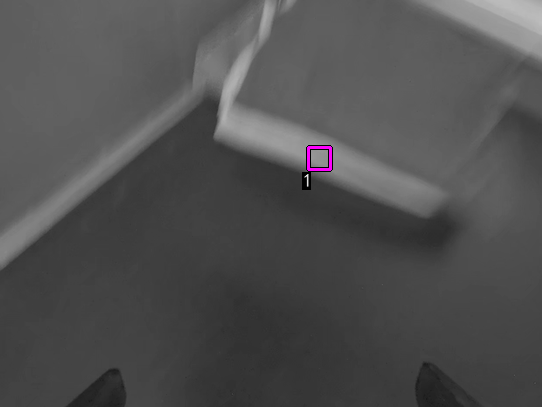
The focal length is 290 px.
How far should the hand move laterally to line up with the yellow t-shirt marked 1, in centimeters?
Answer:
4.3 cm right.
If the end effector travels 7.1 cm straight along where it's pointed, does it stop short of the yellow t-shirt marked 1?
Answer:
Yes.
